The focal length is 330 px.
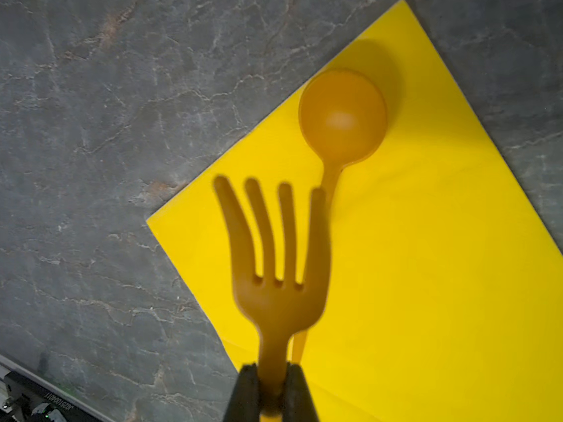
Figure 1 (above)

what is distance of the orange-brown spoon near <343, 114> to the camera around 14.6cm
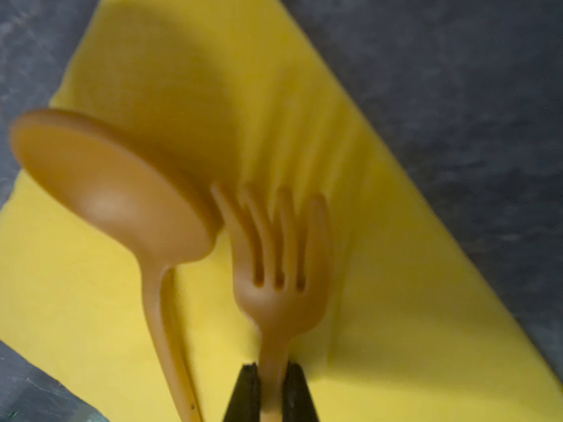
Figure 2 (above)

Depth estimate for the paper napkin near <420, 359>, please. around 8.2cm
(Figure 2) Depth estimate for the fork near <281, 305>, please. around 7.8cm
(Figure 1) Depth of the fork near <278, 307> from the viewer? around 7.9cm
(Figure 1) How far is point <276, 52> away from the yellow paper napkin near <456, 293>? around 14.4cm
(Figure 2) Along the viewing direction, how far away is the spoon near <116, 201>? around 7.0cm
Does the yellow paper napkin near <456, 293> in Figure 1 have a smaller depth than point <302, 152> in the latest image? nope
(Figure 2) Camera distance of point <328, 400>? around 10.2cm
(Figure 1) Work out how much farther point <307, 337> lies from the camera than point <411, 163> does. around 5.4cm
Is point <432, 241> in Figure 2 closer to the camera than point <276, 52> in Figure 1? yep
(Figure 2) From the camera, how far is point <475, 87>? around 4.9cm
